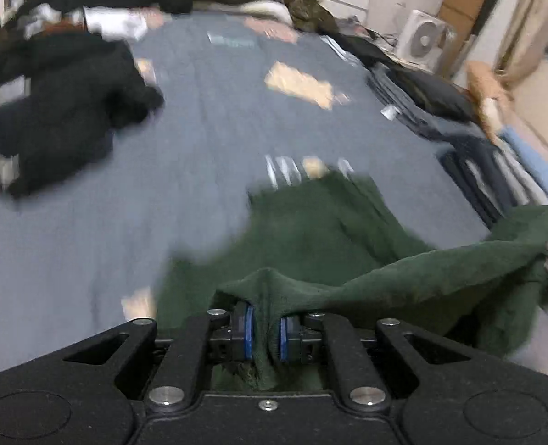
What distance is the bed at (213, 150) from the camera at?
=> Around 24.1 in.
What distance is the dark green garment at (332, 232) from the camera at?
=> Around 20.4 in.
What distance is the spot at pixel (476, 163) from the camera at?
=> Around 28.2 in.
